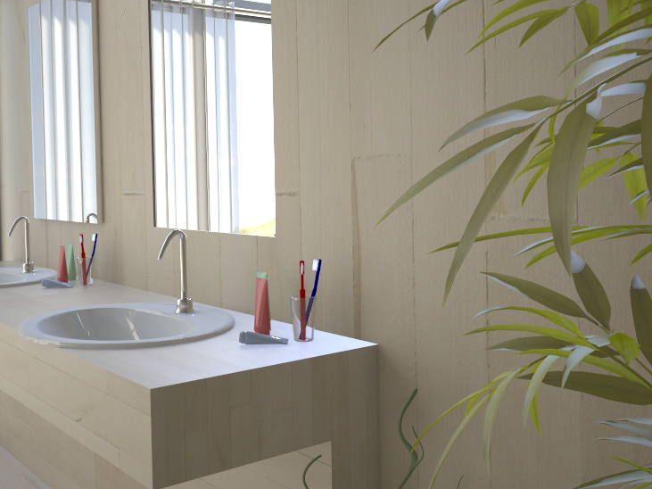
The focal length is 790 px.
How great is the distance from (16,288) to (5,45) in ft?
4.66

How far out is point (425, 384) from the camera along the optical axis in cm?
159

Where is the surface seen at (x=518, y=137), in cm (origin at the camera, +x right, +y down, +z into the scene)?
(33, -18, 137)

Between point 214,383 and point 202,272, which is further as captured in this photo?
point 202,272

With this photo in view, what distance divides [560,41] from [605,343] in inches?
33.2

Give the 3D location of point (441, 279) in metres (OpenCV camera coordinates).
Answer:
(0.22, 0.07, 1.54)

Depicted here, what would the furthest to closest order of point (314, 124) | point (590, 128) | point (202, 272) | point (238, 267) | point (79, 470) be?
point (79, 470)
point (202, 272)
point (238, 267)
point (314, 124)
point (590, 128)

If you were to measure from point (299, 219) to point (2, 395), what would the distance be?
2088 mm

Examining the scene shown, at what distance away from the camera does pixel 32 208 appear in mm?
3307

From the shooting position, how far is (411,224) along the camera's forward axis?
5.20 ft

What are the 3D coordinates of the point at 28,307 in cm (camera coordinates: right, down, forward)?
(-84, 18, 222)

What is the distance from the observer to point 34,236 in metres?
3.31

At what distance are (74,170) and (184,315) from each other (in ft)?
3.72

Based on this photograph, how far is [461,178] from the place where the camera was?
1478 millimetres

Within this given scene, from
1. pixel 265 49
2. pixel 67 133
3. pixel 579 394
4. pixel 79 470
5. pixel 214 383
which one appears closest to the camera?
pixel 579 394

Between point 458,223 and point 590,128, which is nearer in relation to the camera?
point 590,128

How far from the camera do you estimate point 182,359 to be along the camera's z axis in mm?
1568

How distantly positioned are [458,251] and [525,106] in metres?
0.11

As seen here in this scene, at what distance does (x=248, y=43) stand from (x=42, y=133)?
57.4 inches

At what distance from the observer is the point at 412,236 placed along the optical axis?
62.5 inches

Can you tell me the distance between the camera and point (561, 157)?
418 mm

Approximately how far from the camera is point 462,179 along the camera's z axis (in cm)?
148

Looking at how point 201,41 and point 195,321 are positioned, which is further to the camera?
point 201,41
